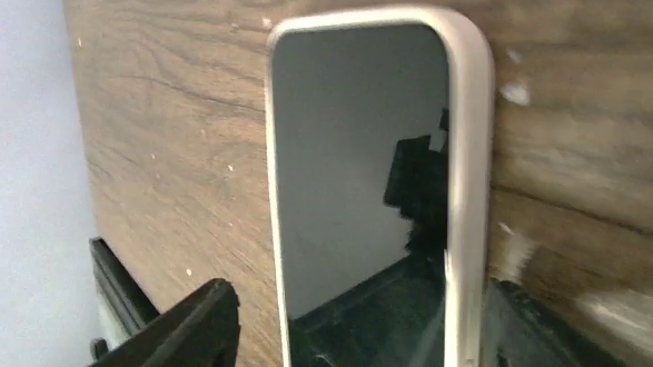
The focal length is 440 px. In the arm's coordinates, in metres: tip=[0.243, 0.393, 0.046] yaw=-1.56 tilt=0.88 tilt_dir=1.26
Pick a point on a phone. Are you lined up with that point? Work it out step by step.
Phone: at (379, 91)
Spot straight below the gripper: (411, 282)
Offset right in the picture ≈ -0.010 m
Offset up in the picture ≈ 0.046 m
Picture right, in the arm's axes = (cos(yaw), sin(yaw)) = (cos(-1.56), sin(-1.56)) = (0.011, -1.000)
Picture up, in the arm's axes = (-sin(yaw), cos(yaw)) = (1.000, 0.011)
Move = offset right * picture right + offset up * picture up = -0.010 * (0.011, -1.000) + 0.046 * (1.000, 0.011) = (0.046, 0.011) m
New position = tip + move = (0.243, 0.393) + (0.046, 0.011) = (0.289, 0.404) m
Distance to move = sqrt(0.046^2 + 0.011^2) = 0.047 m
Lined up (within 0.02 m)? 0.047 >= 0.02, so no
